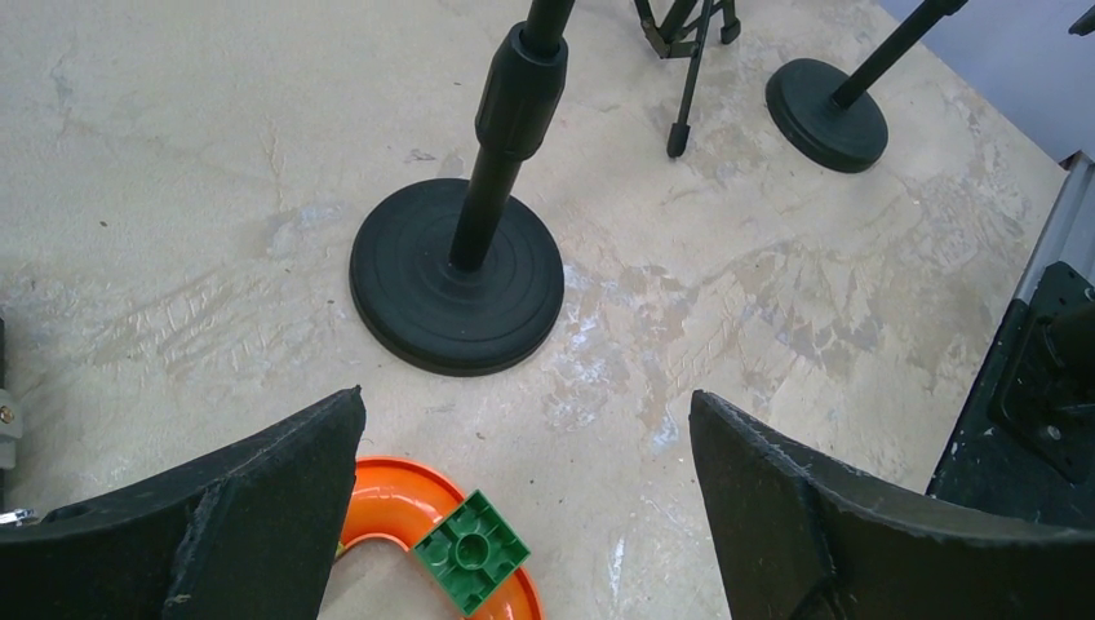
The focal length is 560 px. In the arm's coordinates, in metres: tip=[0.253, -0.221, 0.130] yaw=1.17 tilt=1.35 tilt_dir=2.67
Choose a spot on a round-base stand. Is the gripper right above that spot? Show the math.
Round-base stand: at (461, 322)
Where the gripper would land: (463, 491)
Gap right in the image ≈ -0.009 m
Gap up in the image ≈ 0.075 m
Image right, in the arm's axes = (cos(yaw), sin(yaw)) = (cos(1.17), sin(1.17)) = (0.390, 0.921)
Image up, in the arm's axes = (-sin(yaw), cos(yaw)) = (-0.921, 0.390)
Move = gap right · image right + gap up · image up = -0.009 · (0.390, 0.921) + 0.075 · (-0.921, 0.390) = (-0.073, 0.021) m
New position = tip + move = (0.253, -0.221) + (-0.073, 0.021) = (0.180, -0.200) m
Length of the move = √((-0.073)² + 0.021²) = 0.076 m
Lined up (within 0.02 m)? 0.076 ≥ 0.02, so no
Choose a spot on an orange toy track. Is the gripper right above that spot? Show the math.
Orange toy track: at (404, 497)
Where the gripper would land: (463, 491)
Gap right in the image ≈ -0.026 m
Gap up in the image ≈ -0.006 m
Image right, in the arm's axes = (cos(yaw), sin(yaw)) = (cos(1.17), sin(1.17)) = (0.390, 0.921)
Image up, in the arm's axes = (-sin(yaw), cos(yaw)) = (-0.921, 0.390)
Move = gap right · image right + gap up · image up = -0.026 · (0.390, 0.921) + (-0.006) · (-0.921, 0.390) = (-0.005, -0.026) m
New position = tip + move = (0.253, -0.221) + (-0.005, -0.026) = (0.248, -0.247) m
Length of the move = √((-0.005)² + (-0.026)²) = 0.026 m
Lined up (within 0.02 m)? 0.026 ≥ 0.02, so no
